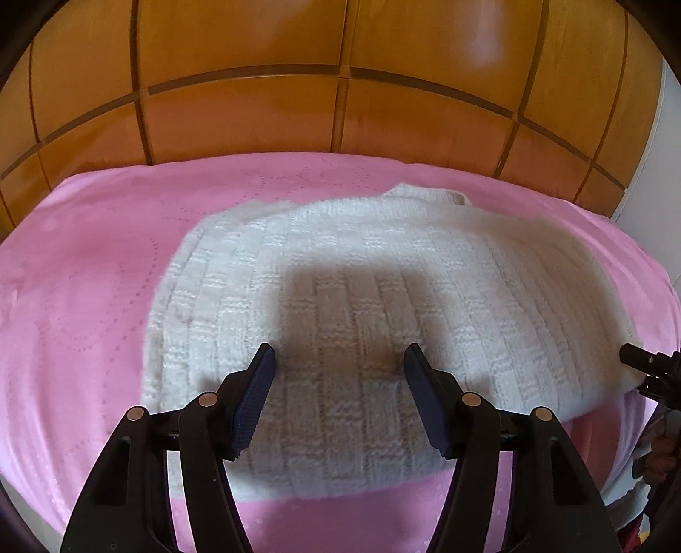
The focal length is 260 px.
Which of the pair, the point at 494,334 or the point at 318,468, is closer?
the point at 318,468

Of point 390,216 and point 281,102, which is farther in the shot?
point 281,102

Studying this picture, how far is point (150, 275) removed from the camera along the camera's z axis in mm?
197

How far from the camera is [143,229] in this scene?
0.240m

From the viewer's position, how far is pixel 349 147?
43.8 centimetres

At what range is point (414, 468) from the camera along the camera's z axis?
9.4cm

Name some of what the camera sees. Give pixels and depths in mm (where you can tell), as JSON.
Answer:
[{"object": "white knitted sweater", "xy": [383, 298], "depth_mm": 145}, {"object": "pink bedspread", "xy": [85, 298]}, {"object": "wooden headboard", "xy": [341, 106], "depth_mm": 376}]

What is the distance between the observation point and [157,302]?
134 millimetres

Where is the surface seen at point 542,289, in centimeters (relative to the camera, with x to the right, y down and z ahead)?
(15.7, 0.4, 15.8)

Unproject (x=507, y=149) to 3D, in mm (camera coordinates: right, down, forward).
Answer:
(365, -290, 428)

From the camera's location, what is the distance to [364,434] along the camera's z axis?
0.102 m

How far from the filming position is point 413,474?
0.305 feet

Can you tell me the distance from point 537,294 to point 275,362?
0.182 m

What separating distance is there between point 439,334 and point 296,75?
43.2 cm

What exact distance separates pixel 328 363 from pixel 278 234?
0.324ft

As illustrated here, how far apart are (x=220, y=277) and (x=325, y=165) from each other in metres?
0.299

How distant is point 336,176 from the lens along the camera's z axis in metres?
0.352

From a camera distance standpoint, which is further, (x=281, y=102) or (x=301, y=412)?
(x=281, y=102)
